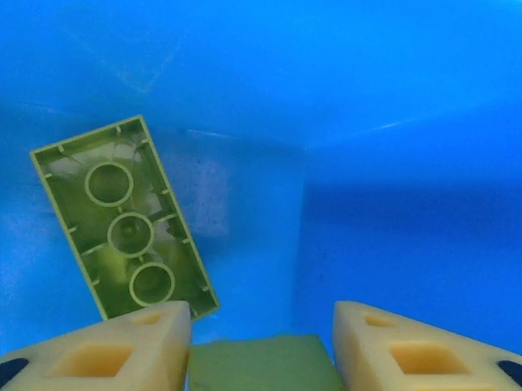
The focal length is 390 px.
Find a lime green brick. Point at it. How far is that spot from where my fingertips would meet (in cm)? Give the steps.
Where the fingertips would meet: pixel (261, 322), depth ≈ 9.3 cm
Lime green brick: pixel (266, 372), depth ≈ 7.5 cm
Forward = object depth - fingertip depth = 7.5 - 9.3 = -1.8 cm
Right of the fingertips ≈ 0.1 cm
Down from the fingertips ≈ 0.3 cm
Distance = √(forward² + right² + down²) = √((-1.8)² + 0.1² + 0.3²) = 1.8 cm
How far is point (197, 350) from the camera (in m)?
0.080
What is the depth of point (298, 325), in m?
0.147
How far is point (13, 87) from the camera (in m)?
0.111
